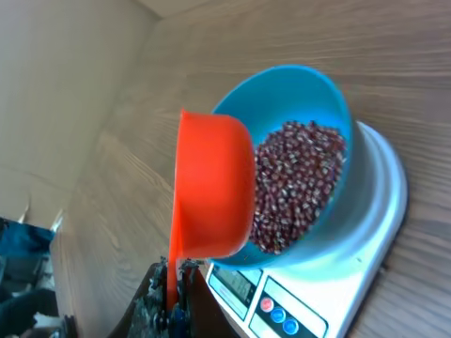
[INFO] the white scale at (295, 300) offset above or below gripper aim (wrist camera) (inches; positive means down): +5.4
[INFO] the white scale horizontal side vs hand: right
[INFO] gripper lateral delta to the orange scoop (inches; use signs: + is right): +0.4
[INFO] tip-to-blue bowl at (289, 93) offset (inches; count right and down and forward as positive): (+3.7, -0.8, +7.8)
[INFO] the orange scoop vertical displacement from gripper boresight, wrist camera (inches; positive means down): -0.8
